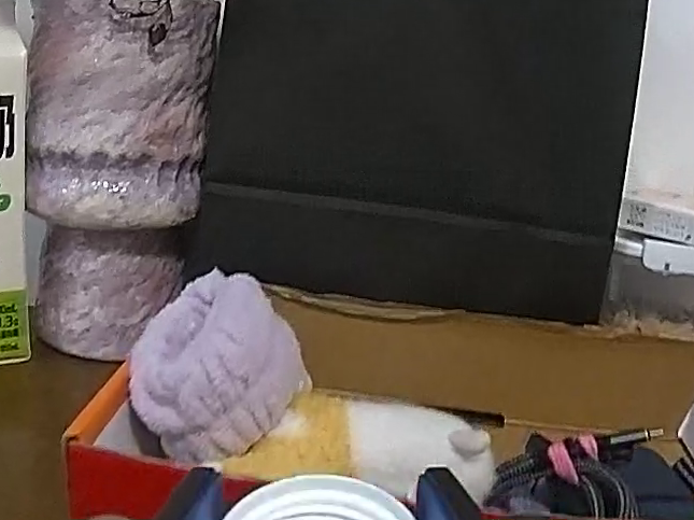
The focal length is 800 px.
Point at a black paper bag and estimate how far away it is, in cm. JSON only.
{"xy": [430, 59], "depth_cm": 45.4}
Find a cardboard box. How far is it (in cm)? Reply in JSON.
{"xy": [514, 376], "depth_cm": 48.2}
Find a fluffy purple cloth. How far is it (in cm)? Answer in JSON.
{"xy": [215, 370], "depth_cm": 30.7}
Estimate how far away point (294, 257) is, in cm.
49.0
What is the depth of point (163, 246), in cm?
51.6
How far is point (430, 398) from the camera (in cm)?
49.4
